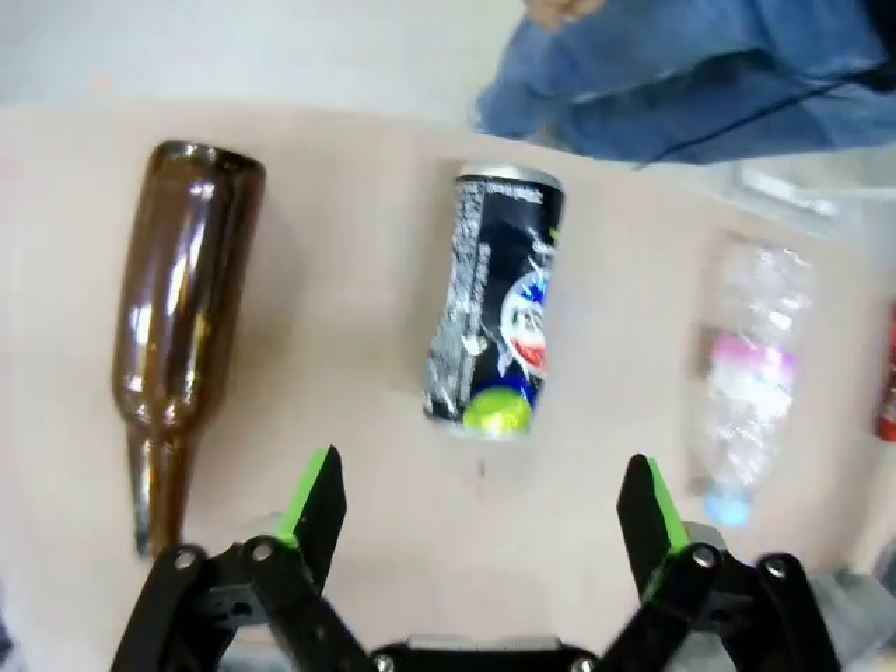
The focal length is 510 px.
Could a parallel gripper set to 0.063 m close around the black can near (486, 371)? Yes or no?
Yes.
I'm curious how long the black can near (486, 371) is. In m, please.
Around 0.116 m, longest side.
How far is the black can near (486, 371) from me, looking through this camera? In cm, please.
Around 21.5 cm.
